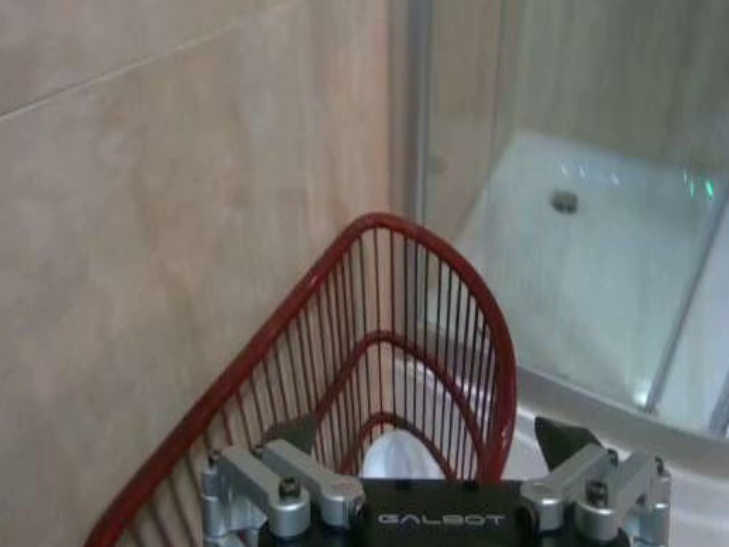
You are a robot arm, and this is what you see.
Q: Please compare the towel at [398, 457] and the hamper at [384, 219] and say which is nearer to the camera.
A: hamper
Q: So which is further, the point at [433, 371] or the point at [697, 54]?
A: point at [433, 371]
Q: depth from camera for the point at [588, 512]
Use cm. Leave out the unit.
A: 11.9
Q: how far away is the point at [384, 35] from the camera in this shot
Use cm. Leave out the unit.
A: 53.1
